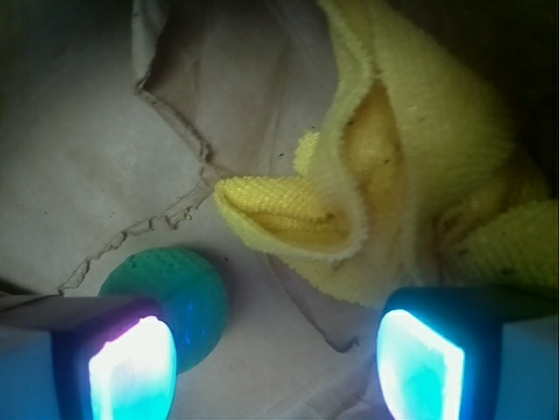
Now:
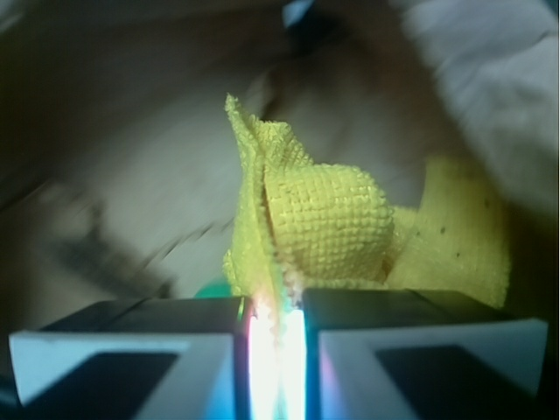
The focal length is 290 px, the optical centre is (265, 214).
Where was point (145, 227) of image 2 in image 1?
[36, 237]
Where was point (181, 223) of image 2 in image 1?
[84, 219]
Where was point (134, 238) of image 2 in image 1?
[26, 255]
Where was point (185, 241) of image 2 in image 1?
[98, 242]
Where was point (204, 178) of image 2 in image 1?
[97, 147]
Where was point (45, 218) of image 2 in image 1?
out of view
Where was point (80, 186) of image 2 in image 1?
out of view
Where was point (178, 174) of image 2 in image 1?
[56, 148]
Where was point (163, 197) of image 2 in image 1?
[45, 187]
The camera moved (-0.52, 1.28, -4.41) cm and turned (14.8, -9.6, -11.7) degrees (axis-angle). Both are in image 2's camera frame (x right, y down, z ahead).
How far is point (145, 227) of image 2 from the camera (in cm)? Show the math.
In image 1: (36, 237)
Lens distortion: too large to triangulate
Estimated depth ≈ 15.5 cm
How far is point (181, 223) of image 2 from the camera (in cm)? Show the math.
In image 1: (84, 219)
Lens distortion: too large to triangulate
Estimated depth ≈ 15.3 cm
